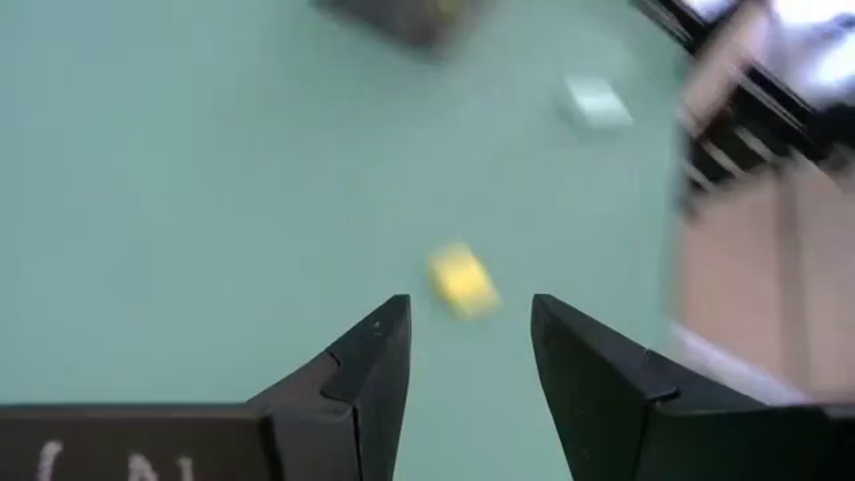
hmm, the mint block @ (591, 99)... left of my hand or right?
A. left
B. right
B.

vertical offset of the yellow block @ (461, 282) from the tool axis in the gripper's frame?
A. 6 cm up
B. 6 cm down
B.

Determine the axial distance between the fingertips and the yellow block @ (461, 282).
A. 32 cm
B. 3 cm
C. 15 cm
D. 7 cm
C.

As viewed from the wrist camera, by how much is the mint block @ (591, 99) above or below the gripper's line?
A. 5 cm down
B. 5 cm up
B.

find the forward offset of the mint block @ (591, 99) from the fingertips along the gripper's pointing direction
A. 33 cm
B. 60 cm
A.

